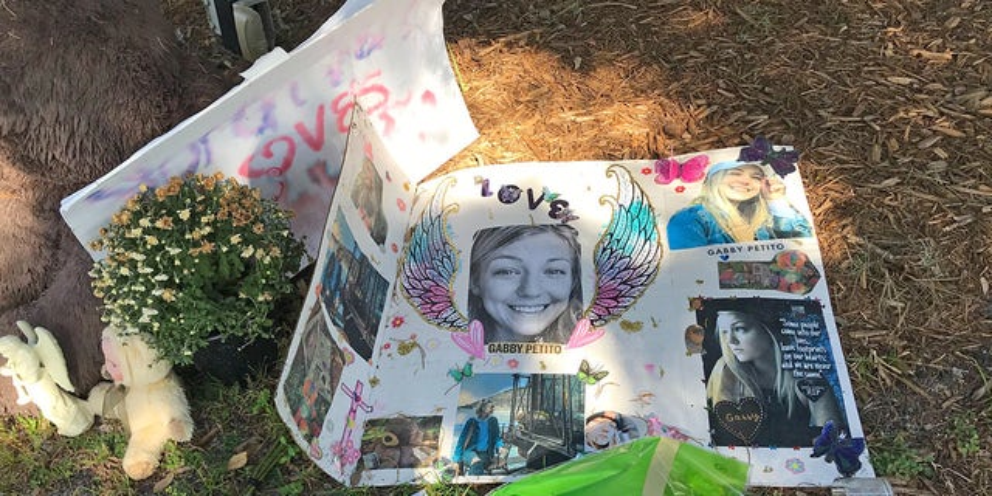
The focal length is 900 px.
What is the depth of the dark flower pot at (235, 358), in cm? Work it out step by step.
Edge pixels: (194, 355), (276, 358)
Real size ≈ 13.5 cm
Size in the image = sqrt((276 - 194)^2 + (358 - 355)^2) = 82 px
Depth = focal length * real size / size in the image = 900 * 13.5 / 82 = 148.2 cm
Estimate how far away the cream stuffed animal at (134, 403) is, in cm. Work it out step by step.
Edge pixels: (102, 331), (165, 447)
Real size ≈ 20.8 cm
Size in the image = sqrt((165 - 102)^2 + (447 - 331)^2) = 132 px
Depth = focal length * real size / size in the image = 900 * 20.8 / 132 = 141.8 cm
